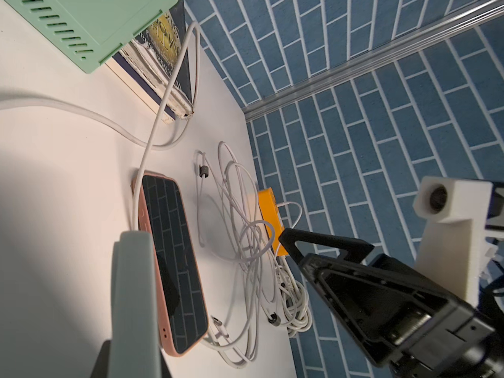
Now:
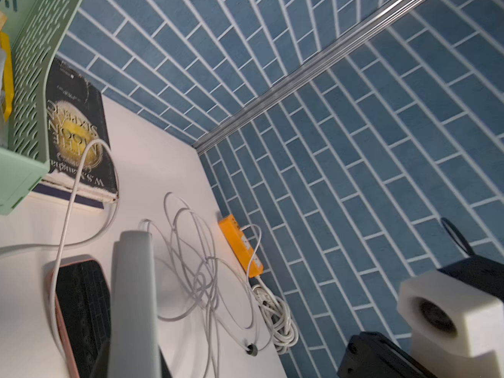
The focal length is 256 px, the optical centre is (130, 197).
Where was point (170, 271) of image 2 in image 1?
[221, 220]
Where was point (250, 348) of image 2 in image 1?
[273, 317]
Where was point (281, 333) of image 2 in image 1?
[295, 317]
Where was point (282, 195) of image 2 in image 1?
[328, 180]
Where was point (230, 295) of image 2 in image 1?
[260, 265]
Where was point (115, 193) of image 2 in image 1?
[190, 106]
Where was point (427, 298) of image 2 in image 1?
moved
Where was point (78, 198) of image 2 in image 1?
[153, 96]
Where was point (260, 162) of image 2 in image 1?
[311, 141]
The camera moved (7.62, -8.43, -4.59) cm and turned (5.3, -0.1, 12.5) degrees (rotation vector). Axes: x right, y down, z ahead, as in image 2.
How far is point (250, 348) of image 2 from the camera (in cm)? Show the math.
In image 1: (273, 317)
Lens distortion: small, but non-square pixels can throw off triangulation
Estimated depth ≈ 50.5 cm
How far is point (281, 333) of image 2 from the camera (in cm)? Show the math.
In image 1: (295, 317)
Lens distortion: small, but non-square pixels can throw off triangulation
Estimated depth ≈ 64.1 cm
